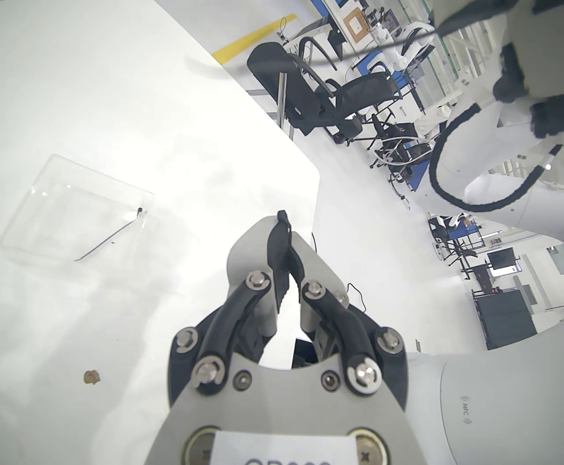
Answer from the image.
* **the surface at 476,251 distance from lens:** 453.7 cm
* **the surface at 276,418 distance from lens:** 5.1 cm
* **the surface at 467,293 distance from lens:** 459.8 cm
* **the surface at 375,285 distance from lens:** 218.5 cm
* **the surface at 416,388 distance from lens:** 35.2 cm
